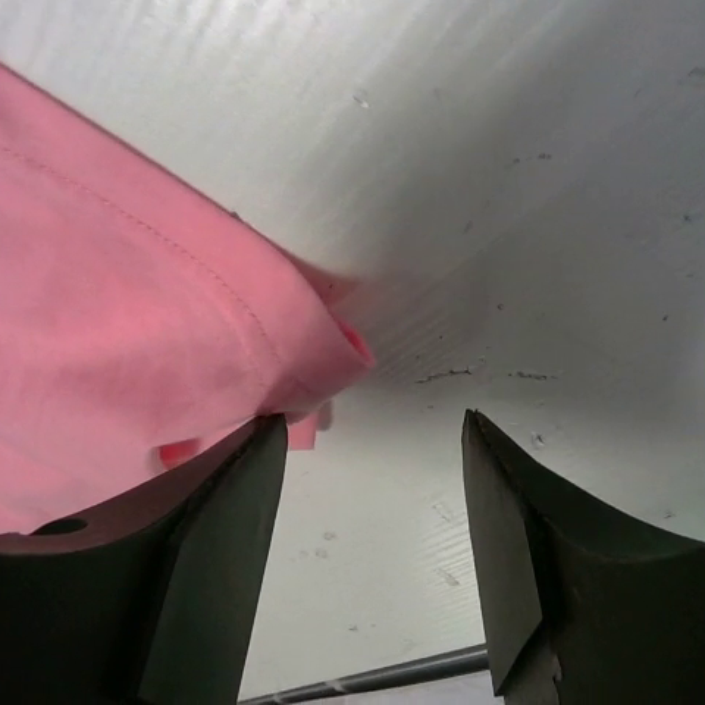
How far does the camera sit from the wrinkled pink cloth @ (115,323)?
It's about 6.0 in away.
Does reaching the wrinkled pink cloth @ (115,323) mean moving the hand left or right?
Easy: left.
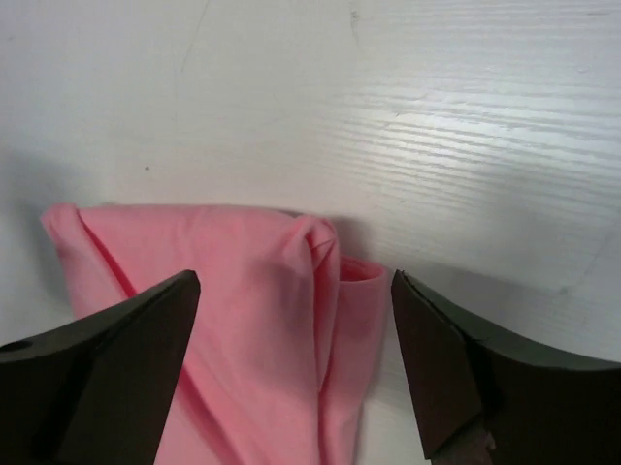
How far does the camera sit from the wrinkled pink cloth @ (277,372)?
It's about 7.9 in away.
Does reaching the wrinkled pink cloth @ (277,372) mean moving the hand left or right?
Easy: left.
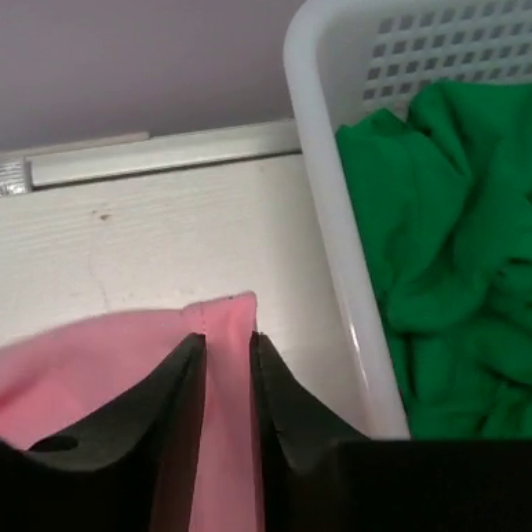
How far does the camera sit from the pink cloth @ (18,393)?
It's about 11.2 in away.
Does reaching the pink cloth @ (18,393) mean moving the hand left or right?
Easy: left.
